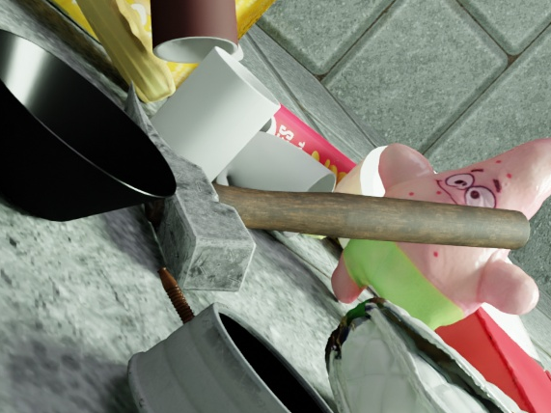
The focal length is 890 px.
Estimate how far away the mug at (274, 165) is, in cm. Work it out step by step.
Opposite edges: (229, 163), (337, 180)
Physical span ≈ 9.6 cm
Span in the image = √((337 − 229)² + (180 − 163)²) = 109 px
Distance = focal length × physical span / span in the image = 890 × 9.6 / 109 = 78.4 cm
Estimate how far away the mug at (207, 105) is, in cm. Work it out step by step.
Opposite edges: (251, 73), (177, 154)
Physical span ≈ 9.4 cm
Span in the image = √((251 − 177)² + (154 − 73)²) = 110 px
Distance = focal length × physical span / span in the image = 890 × 9.4 / 110 = 76.1 cm
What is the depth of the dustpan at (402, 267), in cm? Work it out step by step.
Opposite edges: (369, 151), (521, 344)
Physical span ≈ 26.7 cm
Span in the image = √((521 − 369)² + (344 − 151)²) = 246 px
Distance = focal length × physical span / span in the image = 890 × 26.7 / 246 = 96.6 cm
